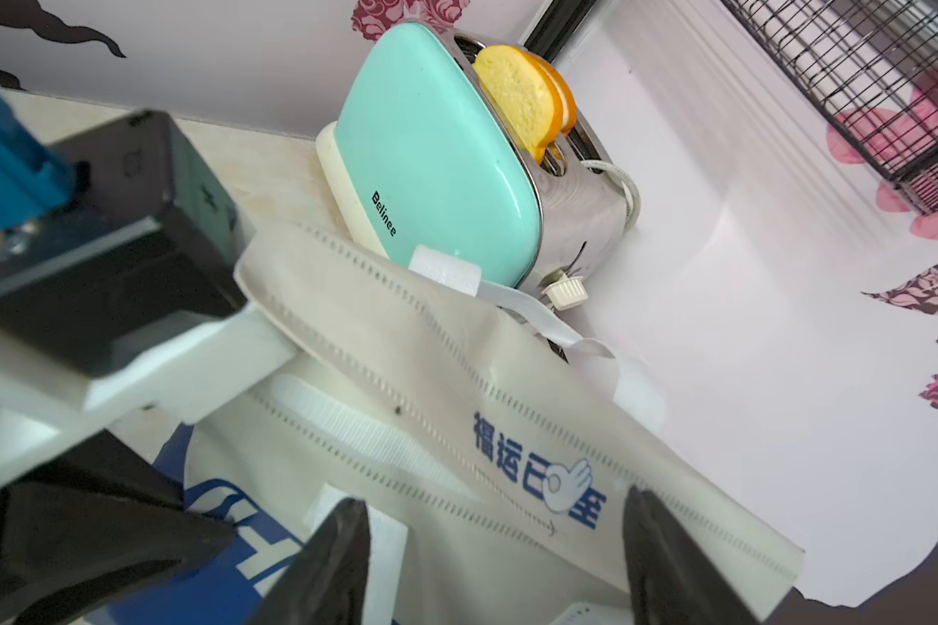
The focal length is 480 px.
**How distant is the toaster seen at (451,162) from the gripper fingertips? [m] Answer in JSON.**
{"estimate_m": 0.309}

